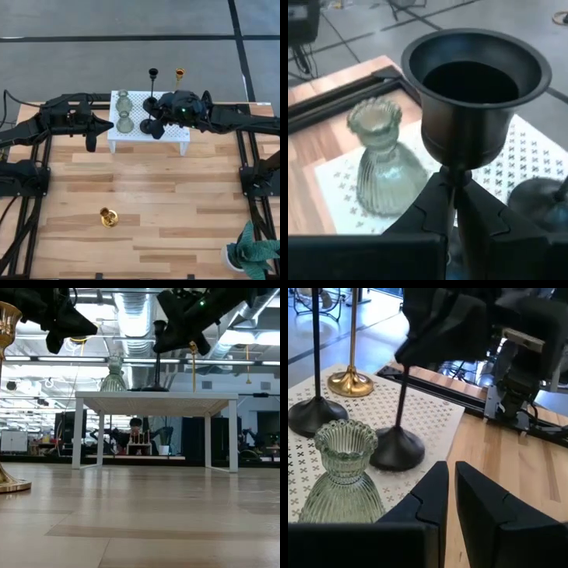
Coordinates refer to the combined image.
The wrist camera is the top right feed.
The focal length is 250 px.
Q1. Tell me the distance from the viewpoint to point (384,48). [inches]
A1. 101.3 inches

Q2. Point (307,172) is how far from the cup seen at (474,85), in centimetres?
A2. 43.7 centimetres

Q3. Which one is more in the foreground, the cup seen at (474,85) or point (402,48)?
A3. the cup seen at (474,85)

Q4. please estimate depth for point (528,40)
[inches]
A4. 99.7 inches

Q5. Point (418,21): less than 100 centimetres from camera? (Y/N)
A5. N

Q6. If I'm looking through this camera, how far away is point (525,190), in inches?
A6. 8.5 inches

